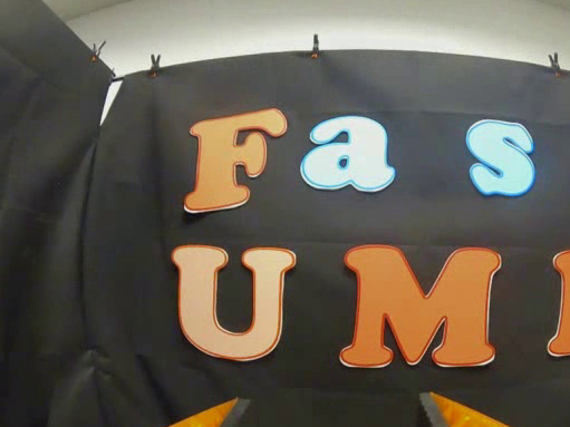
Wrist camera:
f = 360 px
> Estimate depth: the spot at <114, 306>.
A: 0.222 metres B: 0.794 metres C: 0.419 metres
B
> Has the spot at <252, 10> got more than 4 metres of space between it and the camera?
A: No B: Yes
A
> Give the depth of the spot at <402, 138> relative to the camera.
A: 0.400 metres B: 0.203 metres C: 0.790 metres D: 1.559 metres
C
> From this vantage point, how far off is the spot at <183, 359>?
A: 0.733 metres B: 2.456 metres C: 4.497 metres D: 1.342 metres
A
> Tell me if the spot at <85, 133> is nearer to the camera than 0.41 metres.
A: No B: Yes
A
